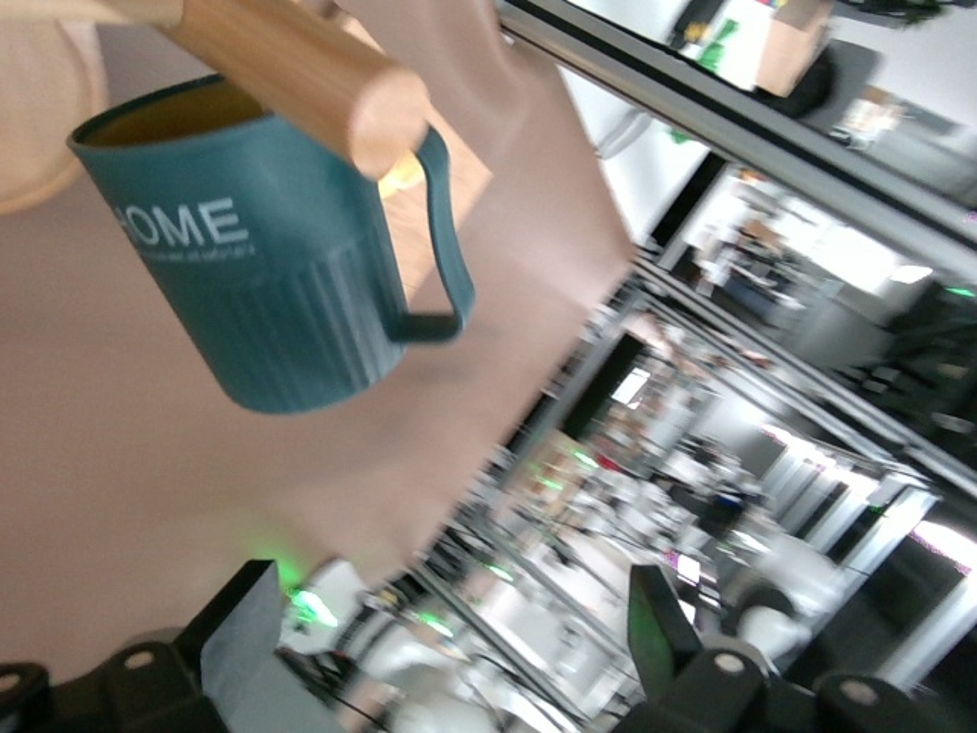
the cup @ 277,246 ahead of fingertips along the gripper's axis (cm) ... 1.5
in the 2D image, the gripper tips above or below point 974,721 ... above
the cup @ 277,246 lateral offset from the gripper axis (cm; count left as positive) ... +5.2
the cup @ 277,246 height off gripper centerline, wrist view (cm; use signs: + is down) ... -9.8
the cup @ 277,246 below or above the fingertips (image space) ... above
